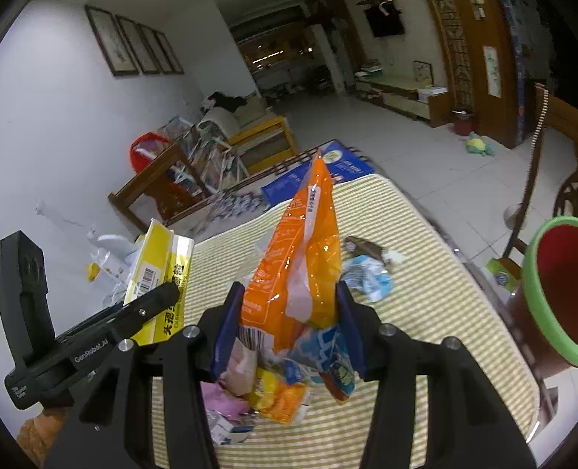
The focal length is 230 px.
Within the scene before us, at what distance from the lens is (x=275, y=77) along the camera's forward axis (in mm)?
4645

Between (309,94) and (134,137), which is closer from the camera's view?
(134,137)

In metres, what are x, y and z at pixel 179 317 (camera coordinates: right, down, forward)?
(-0.093, 0.071, 0.171)

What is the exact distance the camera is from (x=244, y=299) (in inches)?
4.09

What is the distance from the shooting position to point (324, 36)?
333.5cm

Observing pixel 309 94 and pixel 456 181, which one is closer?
pixel 456 181

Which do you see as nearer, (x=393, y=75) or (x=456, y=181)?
(x=456, y=181)

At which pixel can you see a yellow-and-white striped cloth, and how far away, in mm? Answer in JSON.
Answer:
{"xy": [422, 301], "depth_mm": 264}

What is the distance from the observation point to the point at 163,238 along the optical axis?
0.555 ft

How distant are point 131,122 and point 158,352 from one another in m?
1.46

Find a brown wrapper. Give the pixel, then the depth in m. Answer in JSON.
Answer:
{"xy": [364, 247], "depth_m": 0.321}

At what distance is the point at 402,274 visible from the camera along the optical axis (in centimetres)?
30.4

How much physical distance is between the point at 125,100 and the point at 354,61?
3927mm

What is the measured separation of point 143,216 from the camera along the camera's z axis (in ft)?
2.83

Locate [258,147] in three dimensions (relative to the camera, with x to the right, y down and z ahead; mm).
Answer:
(-287, -827, 2058)

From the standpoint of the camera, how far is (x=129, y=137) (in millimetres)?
953

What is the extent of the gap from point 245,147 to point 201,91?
74.88 inches

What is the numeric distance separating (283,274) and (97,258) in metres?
0.61

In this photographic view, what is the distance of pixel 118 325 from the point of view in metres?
0.10
